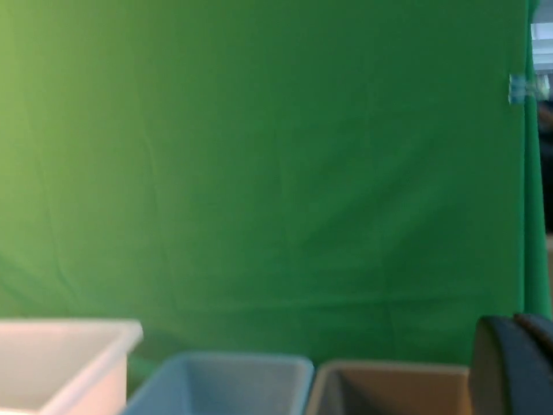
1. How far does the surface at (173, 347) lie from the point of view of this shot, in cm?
roughly 83.0 cm
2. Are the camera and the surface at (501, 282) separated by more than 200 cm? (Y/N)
N
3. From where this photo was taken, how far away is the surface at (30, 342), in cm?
roughly 83.3 cm
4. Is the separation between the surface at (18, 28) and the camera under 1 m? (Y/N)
Y
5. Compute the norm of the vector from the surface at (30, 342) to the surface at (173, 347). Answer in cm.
roughly 21.4 cm
